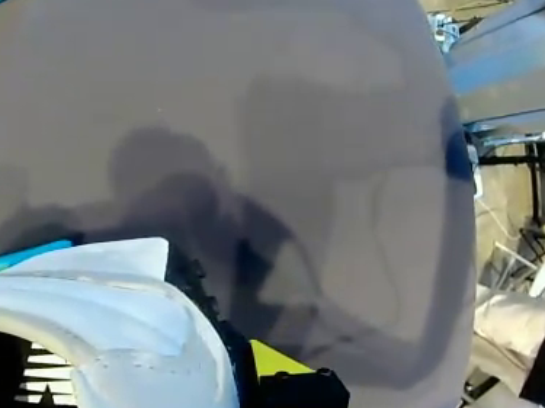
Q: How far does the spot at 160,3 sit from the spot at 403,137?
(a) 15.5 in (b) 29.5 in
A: a
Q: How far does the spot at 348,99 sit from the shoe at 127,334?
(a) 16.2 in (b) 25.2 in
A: a
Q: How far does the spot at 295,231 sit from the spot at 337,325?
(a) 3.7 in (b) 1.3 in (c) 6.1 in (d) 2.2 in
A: c
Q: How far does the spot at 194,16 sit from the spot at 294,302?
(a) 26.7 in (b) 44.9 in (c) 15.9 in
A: c
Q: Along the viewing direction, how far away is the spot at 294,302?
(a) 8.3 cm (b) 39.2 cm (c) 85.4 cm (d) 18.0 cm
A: b
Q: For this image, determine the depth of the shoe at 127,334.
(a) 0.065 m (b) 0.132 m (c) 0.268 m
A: a
